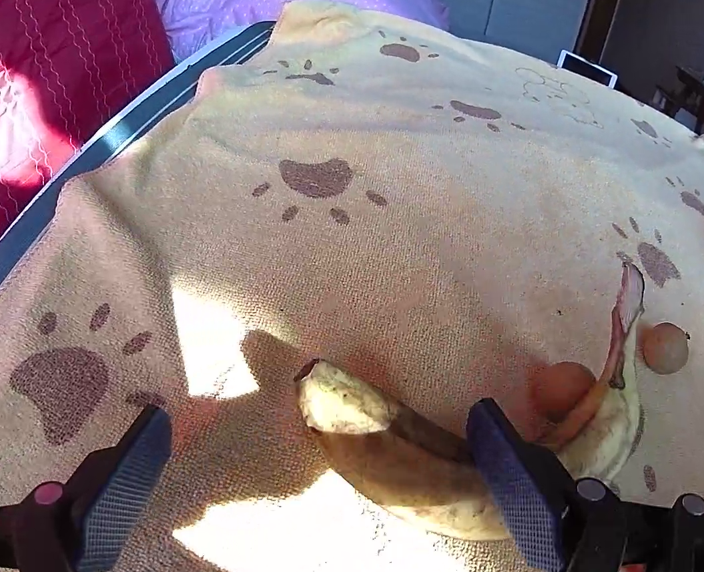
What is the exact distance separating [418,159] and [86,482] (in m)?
0.235

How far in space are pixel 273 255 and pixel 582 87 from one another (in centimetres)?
45.8

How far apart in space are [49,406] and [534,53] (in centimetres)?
400.4

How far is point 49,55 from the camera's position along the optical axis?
534 mm

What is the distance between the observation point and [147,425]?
0.304 feet

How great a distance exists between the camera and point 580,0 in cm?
251.0

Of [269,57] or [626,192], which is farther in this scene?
[269,57]

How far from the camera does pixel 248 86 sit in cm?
27.8

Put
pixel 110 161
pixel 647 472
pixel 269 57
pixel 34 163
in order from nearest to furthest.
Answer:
pixel 647 472, pixel 110 161, pixel 269 57, pixel 34 163

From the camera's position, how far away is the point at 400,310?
0.573 ft

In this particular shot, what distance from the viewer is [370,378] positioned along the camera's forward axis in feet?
0.500

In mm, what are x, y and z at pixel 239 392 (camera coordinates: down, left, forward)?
(38, 40, 140)

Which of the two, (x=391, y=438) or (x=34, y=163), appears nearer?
(x=391, y=438)

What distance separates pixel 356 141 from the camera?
0.821ft

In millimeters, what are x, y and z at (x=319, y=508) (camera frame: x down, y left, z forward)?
(71, 9, 118)

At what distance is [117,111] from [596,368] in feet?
3.107

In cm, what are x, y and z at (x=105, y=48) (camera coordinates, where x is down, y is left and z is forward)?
(-51.9, 51.7, 65.6)

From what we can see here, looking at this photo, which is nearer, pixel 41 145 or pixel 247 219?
pixel 247 219

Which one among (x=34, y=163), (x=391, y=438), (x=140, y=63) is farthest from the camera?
(x=140, y=63)

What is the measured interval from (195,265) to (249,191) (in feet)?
0.188

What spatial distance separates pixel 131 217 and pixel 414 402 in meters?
0.162

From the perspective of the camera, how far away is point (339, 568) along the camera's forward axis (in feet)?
0.347

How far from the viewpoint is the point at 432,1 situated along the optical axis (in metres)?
1.115
